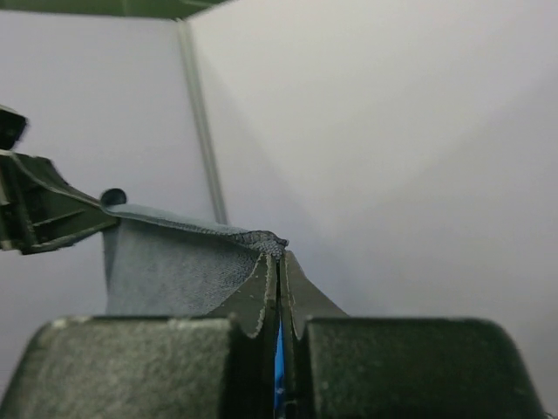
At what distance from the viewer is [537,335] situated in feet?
2.143

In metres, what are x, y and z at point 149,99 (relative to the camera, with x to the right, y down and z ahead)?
(-0.357, -0.304, 0.911)

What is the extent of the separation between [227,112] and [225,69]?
112 mm

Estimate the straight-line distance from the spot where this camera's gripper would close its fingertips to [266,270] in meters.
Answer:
0.033

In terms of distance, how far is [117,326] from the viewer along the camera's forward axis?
0.033 metres

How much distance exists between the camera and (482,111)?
58.9cm

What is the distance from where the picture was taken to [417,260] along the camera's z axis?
757 mm

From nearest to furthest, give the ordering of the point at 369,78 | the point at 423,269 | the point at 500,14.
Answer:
the point at 500,14 < the point at 369,78 < the point at 423,269

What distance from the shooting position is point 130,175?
35.22 inches

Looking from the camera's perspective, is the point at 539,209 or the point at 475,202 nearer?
the point at 539,209

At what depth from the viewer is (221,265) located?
172 mm

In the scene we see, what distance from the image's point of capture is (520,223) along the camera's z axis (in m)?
0.607

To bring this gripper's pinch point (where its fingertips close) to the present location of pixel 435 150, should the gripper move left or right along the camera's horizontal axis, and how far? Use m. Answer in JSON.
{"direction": "right", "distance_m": 0.298}

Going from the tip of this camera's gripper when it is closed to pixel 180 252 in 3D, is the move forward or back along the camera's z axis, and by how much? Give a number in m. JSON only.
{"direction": "forward", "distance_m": 0.060}

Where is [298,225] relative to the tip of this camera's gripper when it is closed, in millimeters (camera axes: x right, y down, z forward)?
(46, 15, 792)

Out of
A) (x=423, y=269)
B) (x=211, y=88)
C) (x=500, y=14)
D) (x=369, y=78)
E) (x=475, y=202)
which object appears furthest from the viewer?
(x=211, y=88)

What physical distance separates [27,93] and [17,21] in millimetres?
142

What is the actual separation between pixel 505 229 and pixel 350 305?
17.04 inches

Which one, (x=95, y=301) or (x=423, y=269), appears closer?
(x=423, y=269)

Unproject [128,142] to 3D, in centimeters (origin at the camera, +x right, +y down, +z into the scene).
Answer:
(-40.0, -18.3, 88.2)

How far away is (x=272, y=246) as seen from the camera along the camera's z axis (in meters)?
0.141

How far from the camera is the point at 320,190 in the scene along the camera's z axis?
2.801 ft

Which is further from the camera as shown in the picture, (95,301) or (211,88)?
(211,88)

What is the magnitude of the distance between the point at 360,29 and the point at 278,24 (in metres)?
0.204

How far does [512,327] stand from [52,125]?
3.491 feet

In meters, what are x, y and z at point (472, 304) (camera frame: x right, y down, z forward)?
(0.400, 0.191, 0.711)

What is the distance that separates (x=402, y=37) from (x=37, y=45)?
0.749 m
